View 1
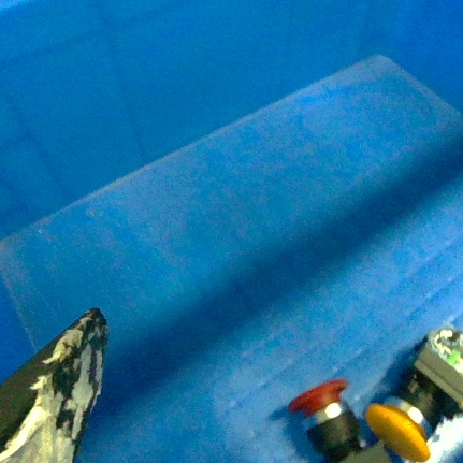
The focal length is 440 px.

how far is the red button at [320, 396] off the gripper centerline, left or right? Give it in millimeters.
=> right 27 millimeters
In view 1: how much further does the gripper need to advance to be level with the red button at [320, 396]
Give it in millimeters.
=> 81 millimeters
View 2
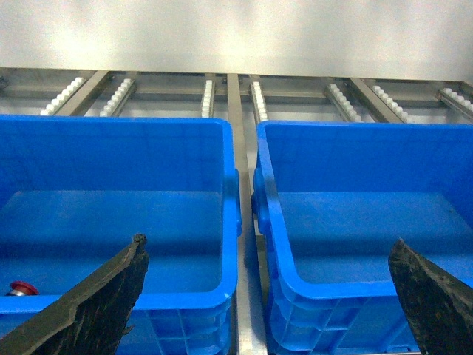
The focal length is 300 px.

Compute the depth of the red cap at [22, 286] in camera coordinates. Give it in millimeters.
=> 402 millimeters
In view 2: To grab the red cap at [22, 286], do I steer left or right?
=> left
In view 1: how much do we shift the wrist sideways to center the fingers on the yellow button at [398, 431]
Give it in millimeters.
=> right 66 millimeters
